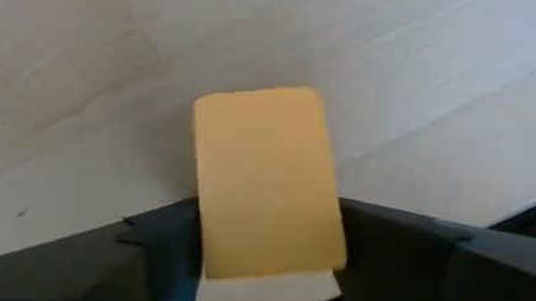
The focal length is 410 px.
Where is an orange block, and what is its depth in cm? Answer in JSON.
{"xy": [266, 174], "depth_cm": 8.9}
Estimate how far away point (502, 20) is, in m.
0.096
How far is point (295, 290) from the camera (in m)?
0.131
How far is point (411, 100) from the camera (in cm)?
10.5
